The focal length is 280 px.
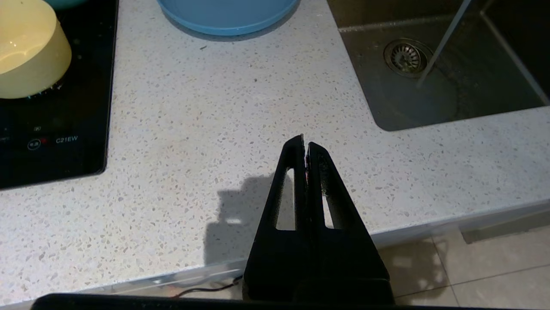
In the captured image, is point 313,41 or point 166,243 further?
point 313,41

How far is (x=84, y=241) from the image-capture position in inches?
10.06

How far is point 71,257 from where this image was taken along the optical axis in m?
0.250

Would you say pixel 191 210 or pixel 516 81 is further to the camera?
pixel 516 81

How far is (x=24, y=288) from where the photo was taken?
9.40 inches

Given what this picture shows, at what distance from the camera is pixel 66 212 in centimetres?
26.7

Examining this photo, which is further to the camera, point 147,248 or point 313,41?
point 313,41

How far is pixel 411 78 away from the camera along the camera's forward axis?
62.6 cm

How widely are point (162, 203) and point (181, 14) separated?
0.259 m

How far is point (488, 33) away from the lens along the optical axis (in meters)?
0.678

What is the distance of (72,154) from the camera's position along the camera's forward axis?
0.953 ft

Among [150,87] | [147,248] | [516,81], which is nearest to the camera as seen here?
[147,248]

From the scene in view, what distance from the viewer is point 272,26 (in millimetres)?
376

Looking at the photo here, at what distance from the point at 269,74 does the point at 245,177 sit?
0.444ft

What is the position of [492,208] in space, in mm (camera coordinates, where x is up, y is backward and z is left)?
(-48, -271, -213)

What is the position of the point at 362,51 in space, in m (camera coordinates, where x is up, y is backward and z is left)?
(0.253, -0.656, -0.205)

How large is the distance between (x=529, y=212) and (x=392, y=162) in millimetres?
159

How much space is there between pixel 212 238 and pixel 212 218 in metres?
0.019

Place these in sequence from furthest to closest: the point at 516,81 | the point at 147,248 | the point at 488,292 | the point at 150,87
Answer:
the point at 488,292 → the point at 516,81 → the point at 150,87 → the point at 147,248

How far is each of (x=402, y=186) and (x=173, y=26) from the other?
0.346m

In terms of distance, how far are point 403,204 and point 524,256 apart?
1.168 metres

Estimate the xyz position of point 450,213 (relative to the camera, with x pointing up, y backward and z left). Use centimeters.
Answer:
(-5.2, -26.8, -17.0)

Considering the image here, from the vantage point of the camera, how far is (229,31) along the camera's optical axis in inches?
13.76
